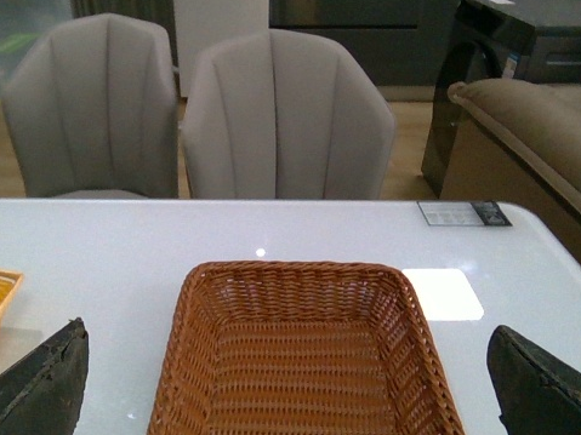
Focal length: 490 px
In tool terms, how much left/right and up/down until the tool tip points at the brown basket @ [303, 394] in inches?
=> Move the gripper 1.8 inches right and 12.2 inches down.
